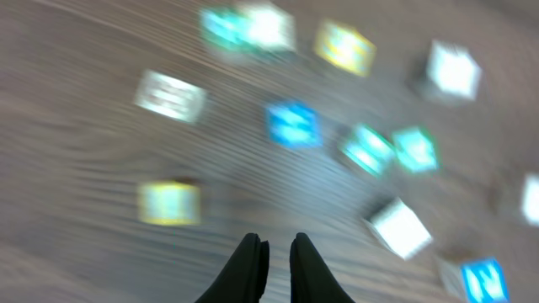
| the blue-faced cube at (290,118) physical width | 3.8 cm |
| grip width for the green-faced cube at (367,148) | 2.9 cm |
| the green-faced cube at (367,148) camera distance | 21.4 cm |
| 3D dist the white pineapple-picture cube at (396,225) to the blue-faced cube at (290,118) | 11.7 cm |
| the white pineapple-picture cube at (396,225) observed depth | 21.1 cm |
